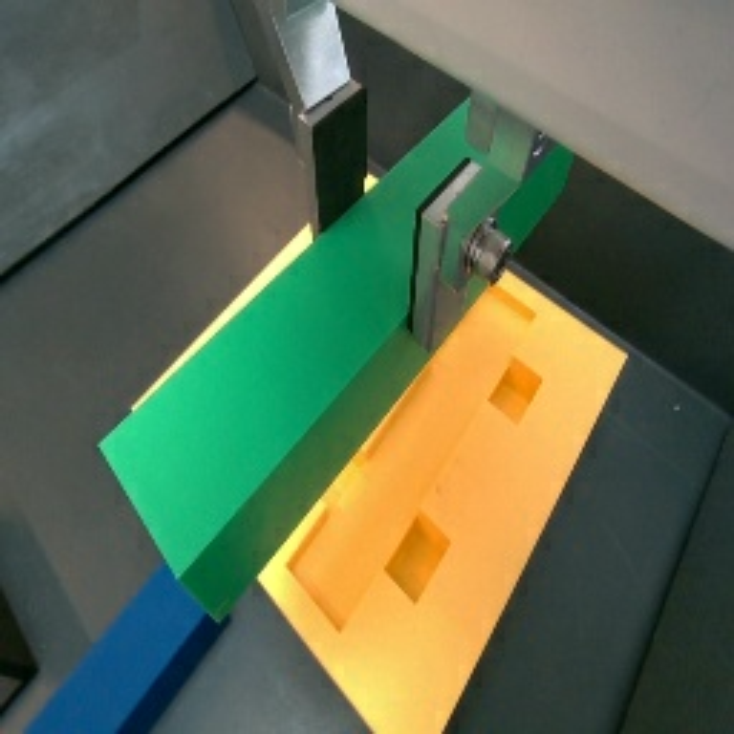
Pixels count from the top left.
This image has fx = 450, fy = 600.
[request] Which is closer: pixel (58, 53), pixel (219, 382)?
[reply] Pixel (219, 382)
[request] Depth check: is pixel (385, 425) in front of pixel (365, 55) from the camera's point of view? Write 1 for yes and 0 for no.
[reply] 1
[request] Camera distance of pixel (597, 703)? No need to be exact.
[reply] 255 millimeters
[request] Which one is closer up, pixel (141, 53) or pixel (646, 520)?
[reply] Pixel (646, 520)
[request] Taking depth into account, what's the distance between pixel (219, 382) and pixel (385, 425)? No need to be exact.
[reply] 171 millimeters
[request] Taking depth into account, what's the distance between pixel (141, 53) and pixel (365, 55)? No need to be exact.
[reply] 251 millimeters
